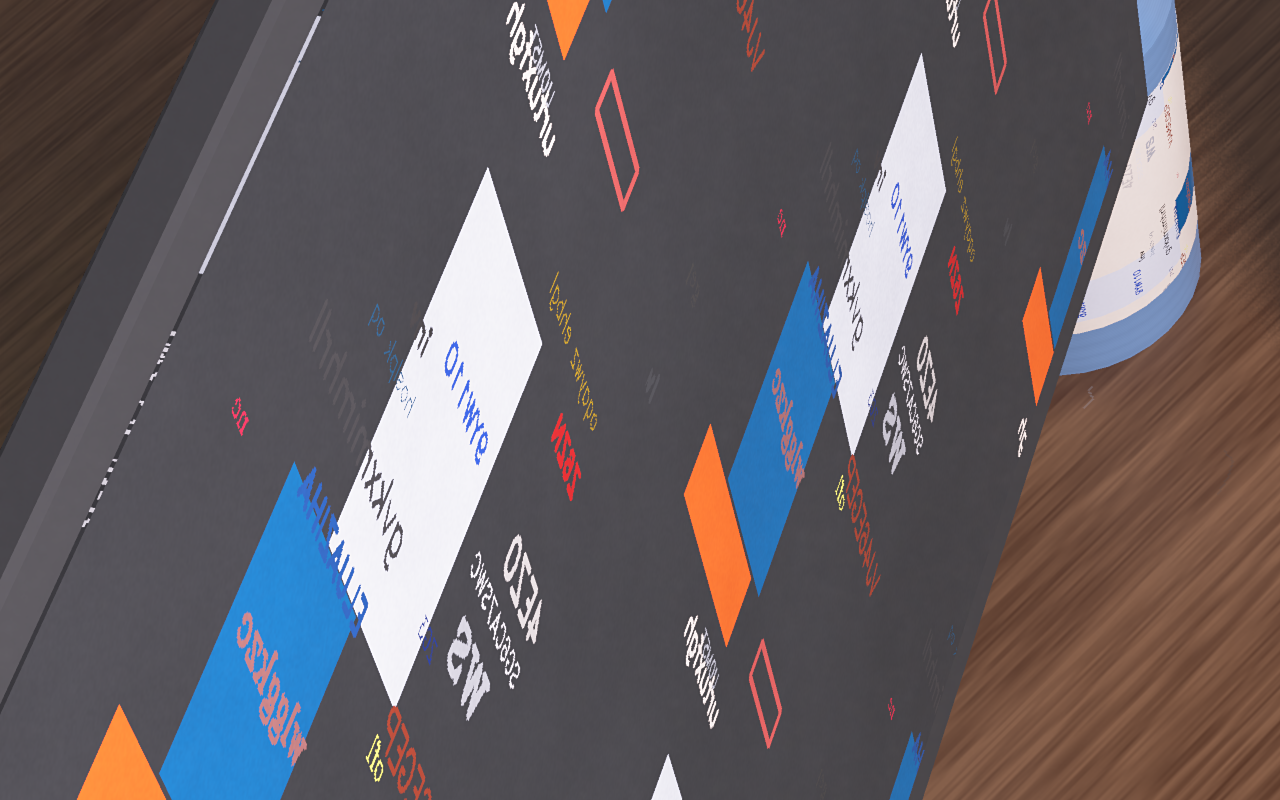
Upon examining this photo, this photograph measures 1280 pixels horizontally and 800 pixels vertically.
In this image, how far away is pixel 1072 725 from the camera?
0.938 meters

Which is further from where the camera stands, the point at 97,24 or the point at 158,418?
the point at 97,24

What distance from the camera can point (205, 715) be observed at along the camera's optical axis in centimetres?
48.6

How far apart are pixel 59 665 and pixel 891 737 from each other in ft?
1.144

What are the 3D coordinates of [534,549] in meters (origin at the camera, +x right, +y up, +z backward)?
(-0.014, -0.020, -0.582)

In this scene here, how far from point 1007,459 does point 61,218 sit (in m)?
0.326

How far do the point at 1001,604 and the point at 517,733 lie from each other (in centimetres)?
38.5

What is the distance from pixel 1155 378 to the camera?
989mm

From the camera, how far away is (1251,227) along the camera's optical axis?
3.312 ft

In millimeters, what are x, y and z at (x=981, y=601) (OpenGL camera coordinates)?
(65, -38, -831)

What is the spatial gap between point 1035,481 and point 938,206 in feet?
0.766

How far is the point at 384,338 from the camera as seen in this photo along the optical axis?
519 millimetres

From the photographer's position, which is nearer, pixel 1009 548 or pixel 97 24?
pixel 1009 548

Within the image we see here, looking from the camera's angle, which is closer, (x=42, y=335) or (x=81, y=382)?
(x=81, y=382)

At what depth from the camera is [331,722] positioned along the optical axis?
522mm

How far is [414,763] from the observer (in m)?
0.551

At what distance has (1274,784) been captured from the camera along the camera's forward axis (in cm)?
92.1

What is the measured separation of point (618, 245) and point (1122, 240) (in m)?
0.381

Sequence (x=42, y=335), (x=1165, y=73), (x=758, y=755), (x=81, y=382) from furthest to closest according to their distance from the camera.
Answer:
(x=42, y=335) > (x=1165, y=73) > (x=758, y=755) > (x=81, y=382)

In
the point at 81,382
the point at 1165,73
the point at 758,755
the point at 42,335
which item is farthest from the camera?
the point at 42,335

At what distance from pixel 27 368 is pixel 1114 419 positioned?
0.261m

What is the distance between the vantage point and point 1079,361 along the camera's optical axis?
989 millimetres

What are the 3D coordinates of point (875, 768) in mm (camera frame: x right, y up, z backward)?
(42, -65, -772)
